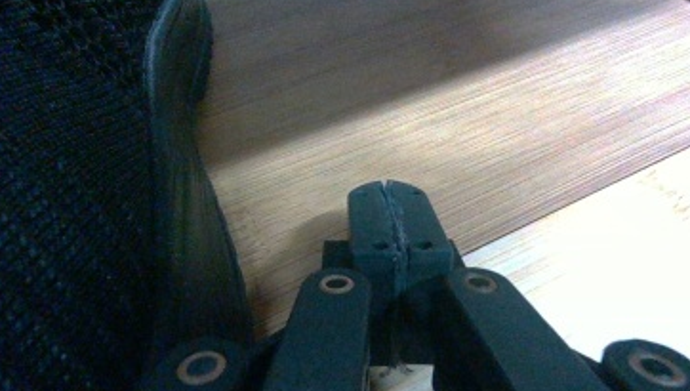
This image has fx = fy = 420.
<question>The spot at (591, 300) — depth?</question>
<answer>about 10.6 cm</answer>
<question>which one closer to camera, the spot at (454, 105) or the spot at (523, 279)?</question>
<answer>the spot at (523, 279)</answer>
<question>How long would a straight line from the spot at (523, 279) to the spot at (412, 77) be?</question>
<answer>about 8.1 cm</answer>
<question>Give me the range from the camera to the spot at (323, 193).</question>
<answer>about 12.4 cm</answer>
<question>Determine the distance from the spot at (403, 342) to the spot at (454, 105).</question>
<answer>about 9.1 cm</answer>
<question>please estimate depth for the spot at (412, 77)</question>
<answer>about 15.1 cm</answer>
<question>Let me know the depth of the spot at (195, 144).</question>
<answer>about 13.2 cm</answer>
<question>What distance is there between the spot at (323, 193) and the spot at (195, 144)?</question>
<answer>about 4.5 cm</answer>
